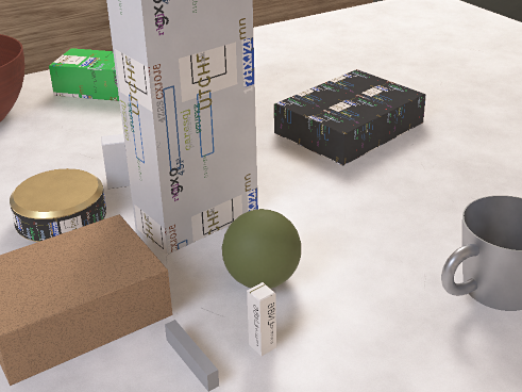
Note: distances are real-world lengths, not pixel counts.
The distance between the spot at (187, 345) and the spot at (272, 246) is 3.9 in.
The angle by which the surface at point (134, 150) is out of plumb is 0°.
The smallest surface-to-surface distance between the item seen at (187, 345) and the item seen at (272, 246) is 2.4 in.
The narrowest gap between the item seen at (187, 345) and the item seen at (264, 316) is 1.5 in.
